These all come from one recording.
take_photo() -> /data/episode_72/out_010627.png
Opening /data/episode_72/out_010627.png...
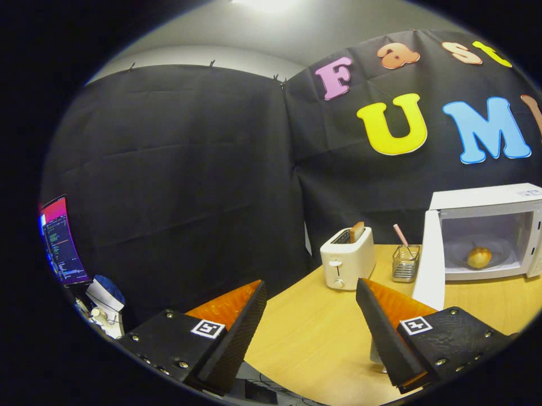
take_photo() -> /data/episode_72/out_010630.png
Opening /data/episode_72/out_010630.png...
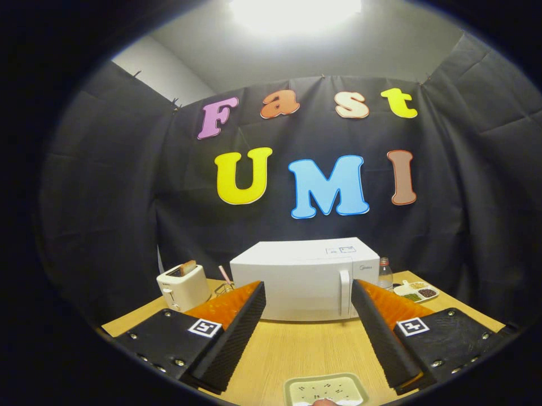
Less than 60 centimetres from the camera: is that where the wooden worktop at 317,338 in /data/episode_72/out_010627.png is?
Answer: yes
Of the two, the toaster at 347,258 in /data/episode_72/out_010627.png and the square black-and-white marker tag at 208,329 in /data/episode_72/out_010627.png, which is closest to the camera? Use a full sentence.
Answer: When the toaster at 347,258 in /data/episode_72/out_010627.png and the square black-and-white marker tag at 208,329 in /data/episode_72/out_010627.png are compared by distance to the camera, the closer is the square black-and-white marker tag.
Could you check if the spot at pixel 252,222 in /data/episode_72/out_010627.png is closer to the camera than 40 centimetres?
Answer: no
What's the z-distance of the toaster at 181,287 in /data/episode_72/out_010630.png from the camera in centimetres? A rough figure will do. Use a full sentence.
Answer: Relative to the camera, the toaster at 181,287 in /data/episode_72/out_010630.png sits at a depth of 50 centimetres.
